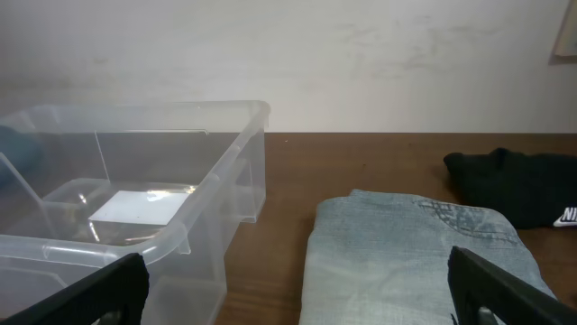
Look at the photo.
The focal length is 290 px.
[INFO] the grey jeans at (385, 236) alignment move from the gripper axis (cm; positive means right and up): (9.2, -10.6)
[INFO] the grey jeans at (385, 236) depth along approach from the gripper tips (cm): 14.8
